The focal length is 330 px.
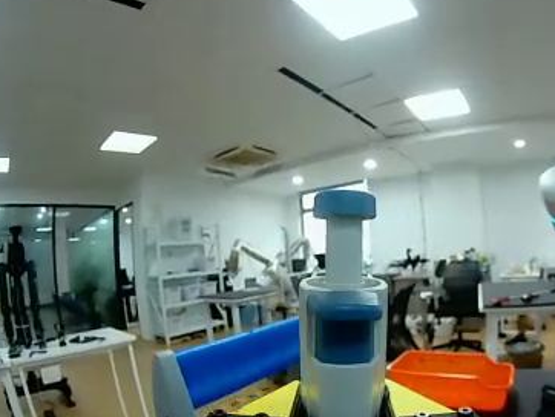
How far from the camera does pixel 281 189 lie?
21.504 ft

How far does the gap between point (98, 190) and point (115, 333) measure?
448.6 cm

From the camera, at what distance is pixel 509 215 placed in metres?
4.27

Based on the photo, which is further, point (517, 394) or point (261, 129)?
point (261, 129)

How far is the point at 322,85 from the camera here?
2810mm

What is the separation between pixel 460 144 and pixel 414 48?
2434 millimetres

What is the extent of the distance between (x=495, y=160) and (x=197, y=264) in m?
5.23

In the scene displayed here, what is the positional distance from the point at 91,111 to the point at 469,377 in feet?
11.43

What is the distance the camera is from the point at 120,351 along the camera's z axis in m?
3.82

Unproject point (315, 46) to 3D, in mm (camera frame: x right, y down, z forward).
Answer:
(226, -1231, 2240)

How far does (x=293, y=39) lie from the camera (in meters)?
2.15

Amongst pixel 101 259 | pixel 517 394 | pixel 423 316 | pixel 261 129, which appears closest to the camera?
pixel 517 394

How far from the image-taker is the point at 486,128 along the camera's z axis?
328.3 cm

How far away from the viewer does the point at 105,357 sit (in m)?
3.52

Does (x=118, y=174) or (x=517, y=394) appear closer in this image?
(x=517, y=394)

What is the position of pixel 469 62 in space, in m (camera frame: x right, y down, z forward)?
(1.499, -1.305, 2.181)

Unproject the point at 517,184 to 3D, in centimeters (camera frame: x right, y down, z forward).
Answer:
(380.5, -54.5, 423.9)

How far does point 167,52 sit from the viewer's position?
216.7 cm

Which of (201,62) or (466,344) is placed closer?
(201,62)

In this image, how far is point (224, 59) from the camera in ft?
7.70

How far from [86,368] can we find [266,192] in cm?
464.9

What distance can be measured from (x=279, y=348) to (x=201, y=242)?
4914 millimetres

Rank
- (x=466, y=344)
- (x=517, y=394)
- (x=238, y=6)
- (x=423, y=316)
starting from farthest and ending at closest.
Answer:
(x=466, y=344)
(x=423, y=316)
(x=238, y=6)
(x=517, y=394)
